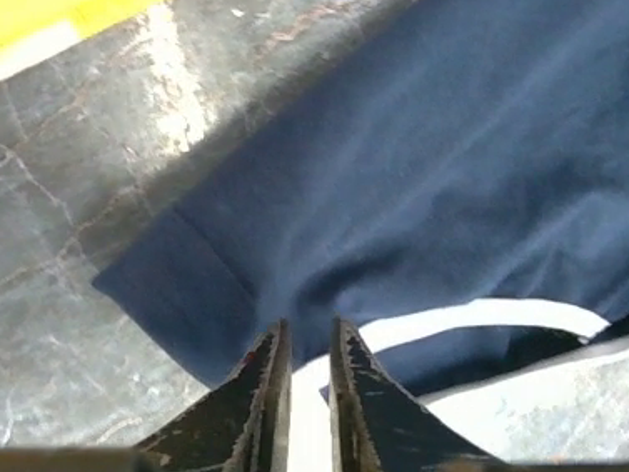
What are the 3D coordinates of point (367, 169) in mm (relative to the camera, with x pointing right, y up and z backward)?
(14, 17, -169)

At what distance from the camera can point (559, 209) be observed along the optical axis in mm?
201

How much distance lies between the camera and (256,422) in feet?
0.32

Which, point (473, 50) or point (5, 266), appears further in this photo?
point (473, 50)

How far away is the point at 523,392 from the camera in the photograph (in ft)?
0.83

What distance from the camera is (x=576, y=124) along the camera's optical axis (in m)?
0.20

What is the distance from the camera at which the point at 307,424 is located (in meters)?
0.20

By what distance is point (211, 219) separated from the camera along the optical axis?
0.507 ft

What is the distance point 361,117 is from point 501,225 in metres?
0.06

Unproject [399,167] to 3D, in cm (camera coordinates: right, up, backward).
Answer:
(2.2, 1.8, -17.3)

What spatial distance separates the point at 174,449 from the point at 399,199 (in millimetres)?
110

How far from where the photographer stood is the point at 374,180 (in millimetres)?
171

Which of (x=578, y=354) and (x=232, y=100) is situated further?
(x=578, y=354)

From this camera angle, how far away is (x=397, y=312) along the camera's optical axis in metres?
0.19

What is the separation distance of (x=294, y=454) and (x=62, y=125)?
0.12 meters

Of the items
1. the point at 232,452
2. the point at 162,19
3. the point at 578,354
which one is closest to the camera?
the point at 232,452

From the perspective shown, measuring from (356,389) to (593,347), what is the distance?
0.16 m

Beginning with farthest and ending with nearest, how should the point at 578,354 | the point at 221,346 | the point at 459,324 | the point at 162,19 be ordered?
the point at 578,354, the point at 459,324, the point at 221,346, the point at 162,19

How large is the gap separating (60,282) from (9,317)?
0.044 feet

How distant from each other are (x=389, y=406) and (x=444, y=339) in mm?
125

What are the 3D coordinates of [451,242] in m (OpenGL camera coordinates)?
(0.040, -0.002, -0.191)

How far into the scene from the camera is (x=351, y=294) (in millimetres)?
177

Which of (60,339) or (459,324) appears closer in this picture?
(60,339)
